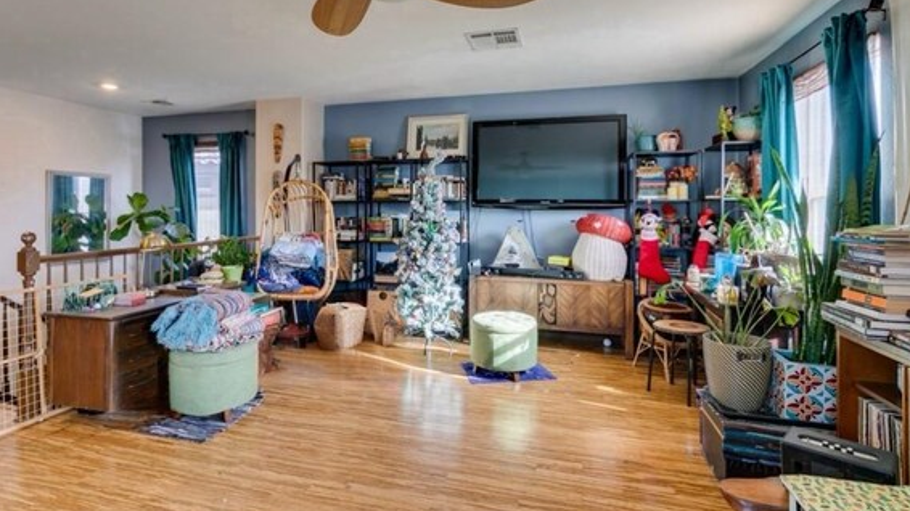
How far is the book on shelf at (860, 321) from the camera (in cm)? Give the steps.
Opposite edges: (822, 308), (889, 334)
Actual span: about 27.4 cm
Span in the image = sqrt((889 - 822)^2 + (334 - 308)^2) = 72 px
Focal length: about 470 px
Distance = focal length * actual span / span in the image = 470 * 27.4 / 72 = 178.9 cm
